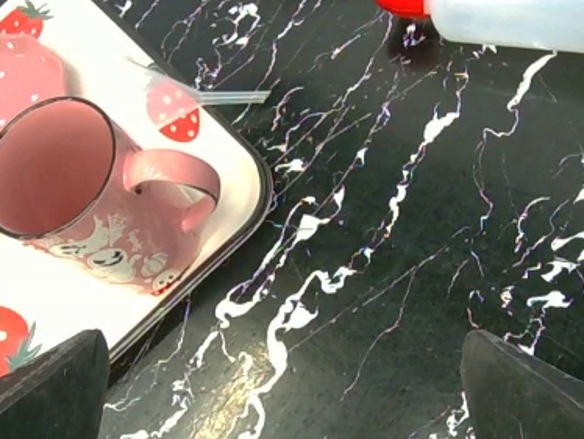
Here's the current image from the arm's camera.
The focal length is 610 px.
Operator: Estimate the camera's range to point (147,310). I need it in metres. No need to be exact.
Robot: 0.41
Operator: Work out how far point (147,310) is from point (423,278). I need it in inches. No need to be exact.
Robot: 7
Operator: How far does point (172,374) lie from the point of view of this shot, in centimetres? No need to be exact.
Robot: 40
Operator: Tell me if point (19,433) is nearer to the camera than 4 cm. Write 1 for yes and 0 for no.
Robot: 0
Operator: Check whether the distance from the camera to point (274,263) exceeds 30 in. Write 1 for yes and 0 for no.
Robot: 0
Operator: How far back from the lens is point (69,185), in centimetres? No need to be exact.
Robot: 38
